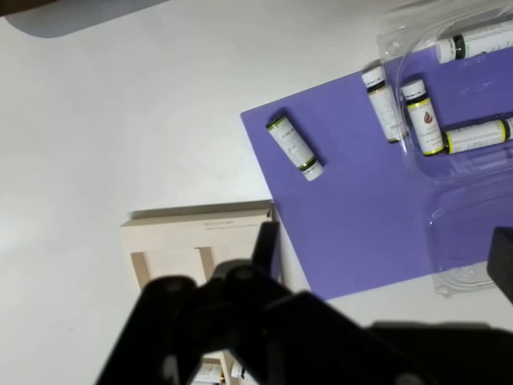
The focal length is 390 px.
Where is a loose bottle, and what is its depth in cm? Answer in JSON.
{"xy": [295, 147], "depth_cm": 42.9}
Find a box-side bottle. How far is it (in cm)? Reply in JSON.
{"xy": [384, 107], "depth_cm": 40.8}
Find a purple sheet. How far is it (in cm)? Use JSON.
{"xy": [351, 214], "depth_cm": 47.6}
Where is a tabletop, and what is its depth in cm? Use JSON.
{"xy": [102, 123], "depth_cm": 45.3}
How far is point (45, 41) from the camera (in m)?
0.426
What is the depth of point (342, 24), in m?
0.402
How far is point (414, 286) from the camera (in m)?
0.508
